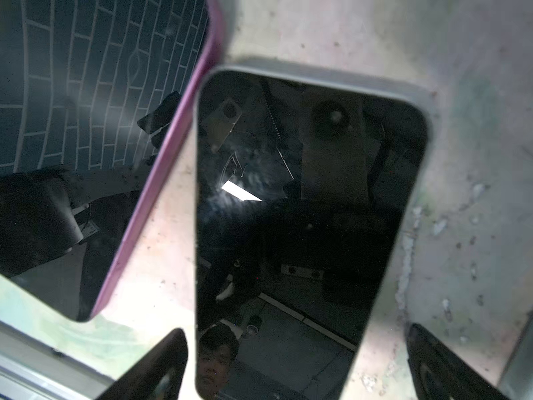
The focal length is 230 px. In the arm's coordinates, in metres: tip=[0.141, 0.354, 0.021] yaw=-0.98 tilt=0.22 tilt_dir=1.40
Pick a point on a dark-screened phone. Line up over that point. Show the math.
Dark-screened phone: pixel (297, 225)
Spot straight below the gripper: (293, 324)
Offset right in the picture: about 0.001 m
Offset up in the picture: about 0.045 m
Picture right, in the arm's axes = (cos(yaw), sin(yaw)) = (cos(-0.98), sin(-0.98)) = (0.557, -0.830)
Picture up, in the arm's axes = (-sin(yaw), cos(yaw)) = (0.830, 0.557)
Move = offset right * picture right + offset up * picture up = 0.001 * (0.557, -0.830) + 0.045 * (0.830, 0.557) = (0.038, 0.024) m
Target = tip + move = (0.141, 0.354) + (0.038, 0.024) = (0.179, 0.378) m
Length of the move = sqrt(0.038^2 + 0.024^2) = 0.045 m
Already lined up (within 0.02 m)? 0.045 >= 0.02, so no
